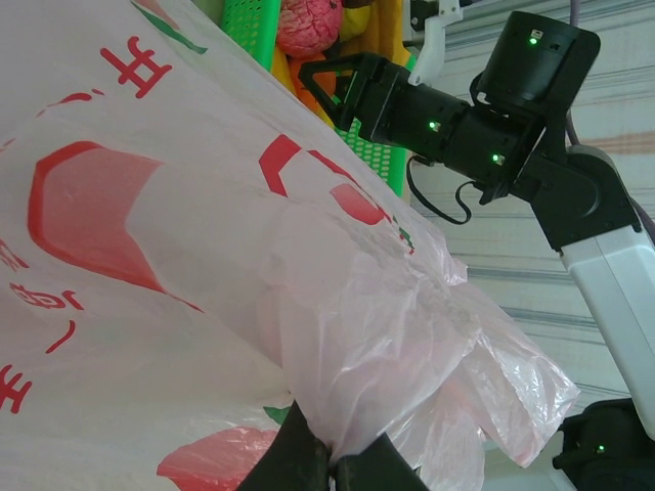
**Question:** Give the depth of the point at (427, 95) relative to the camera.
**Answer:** 33.3 cm.

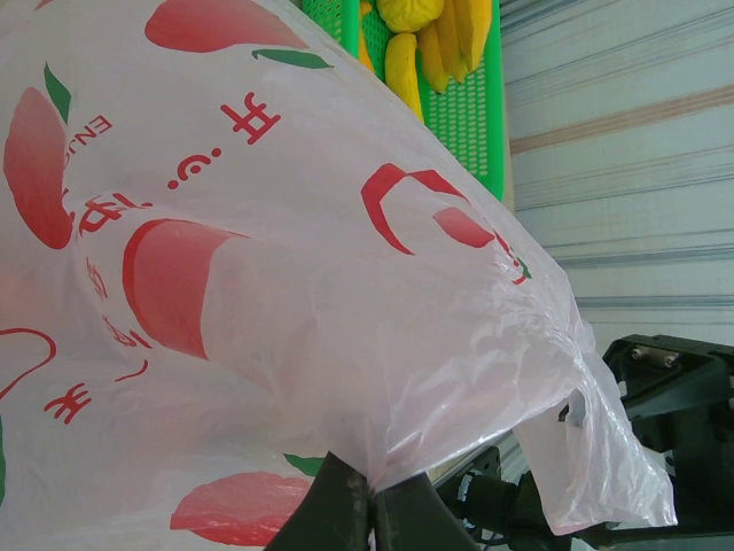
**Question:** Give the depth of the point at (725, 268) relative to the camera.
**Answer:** 65.3 cm.

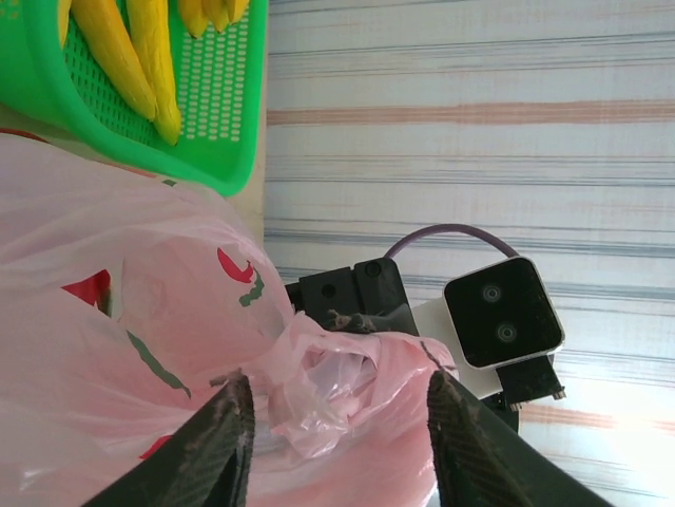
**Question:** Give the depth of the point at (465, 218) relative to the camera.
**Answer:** 73.2 cm.

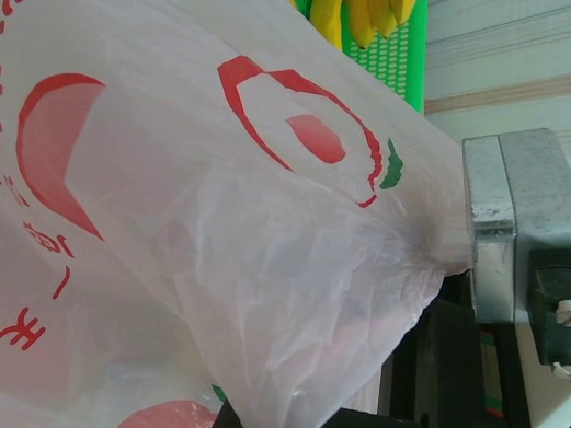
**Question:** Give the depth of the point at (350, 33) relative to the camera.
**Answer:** 52.9 cm.

